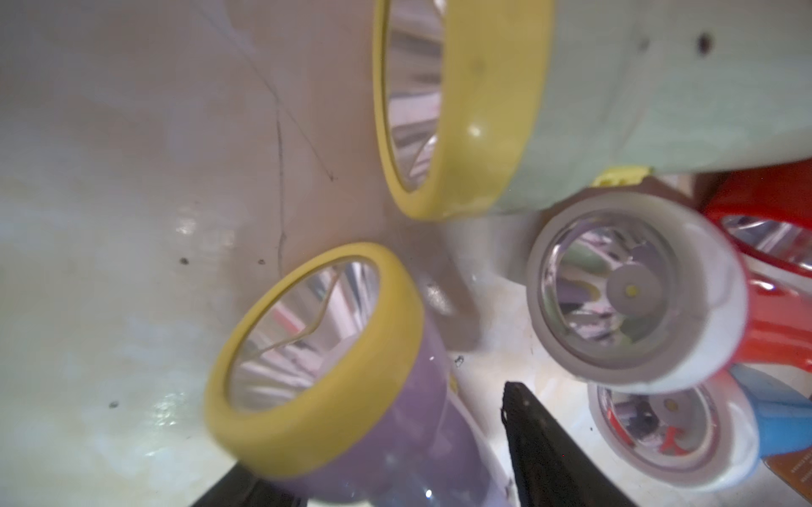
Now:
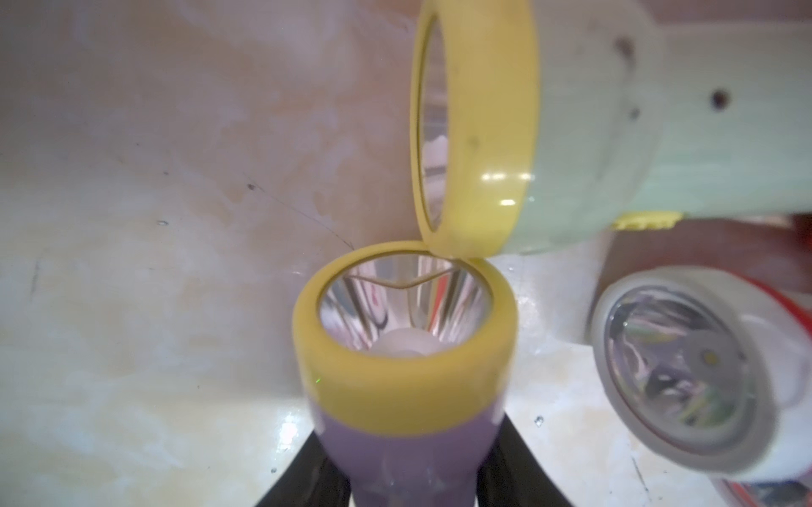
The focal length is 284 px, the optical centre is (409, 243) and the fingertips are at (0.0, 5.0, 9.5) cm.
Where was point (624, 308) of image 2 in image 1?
[566, 235]
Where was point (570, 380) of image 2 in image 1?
[496, 319]
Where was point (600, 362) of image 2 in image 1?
[532, 293]
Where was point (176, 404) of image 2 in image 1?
out of view
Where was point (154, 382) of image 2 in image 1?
out of view
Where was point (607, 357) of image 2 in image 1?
[539, 287]
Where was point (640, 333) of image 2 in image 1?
[577, 261]
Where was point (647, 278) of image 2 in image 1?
[594, 205]
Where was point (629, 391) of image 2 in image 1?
[555, 320]
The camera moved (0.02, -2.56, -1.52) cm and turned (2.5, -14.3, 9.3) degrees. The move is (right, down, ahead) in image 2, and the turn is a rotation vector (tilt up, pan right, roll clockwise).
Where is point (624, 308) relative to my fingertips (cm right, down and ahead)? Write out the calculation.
In image 1: (566, 235)
Lens distortion: small
Corrected for the turn = (566, 235) rotated by (-2.5, 14.3, -9.3) degrees = (672, 210)
Shift in y = 210 - 308 = -98 px
Pixels from centre = 210 - 243 = -33 px
Depth = (focal length * move down - pixels from centre * move ahead) / shift = (284 * (-2.56) - (-33) * (-1.52)) / (-98) = (-727.04 - 50.16) / (-98) = -777.2 / (-98) = 7.9 cm
Right of the camera = (x - centre x) * depth / focal length = (624 - 409) * 7.9 / 284 = 6.0 cm
Down from the camera = (y - centre y) * depth / focal length = (308 - 243) * 7.9 / 284 = 1.8 cm
From the fingertips = (right, down, depth) - fingertips = (6.0, 1.8, 7.9) - (0.0, 5.0, 9.5) = (6.0, -3.2, -1.6) cm
Between the fingers? no
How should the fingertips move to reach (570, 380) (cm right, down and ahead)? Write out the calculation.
In image 1: (496, 319)
Lens distortion: small
Corrected for the turn = (496, 319) rotated by (-2.5, 14.3, -9.3) degrees = (598, 319)
Shift in y = 319 - 380 = -61 px
Pixels from centre = 319 - 243 = 76 px
Depth = (focal length * move down - pixels from centre * move ahead) / shift = (284 * (-2.56) - 76 * (-1.52)) / (-61) = (-727.04 - (-115.52)) / (-61) = -611.52 / (-61) = 10.0 cm
Right of the camera ~ 5.7 cm
Down from the camera ~ 4.5 cm
From the fingertips = (right, down, depth) - fingertips = (5.7, 4.5, 10.0) - (0.0, 5.0, 9.5) = (5.7, -0.5, 0.5) cm
Between the fingers? no
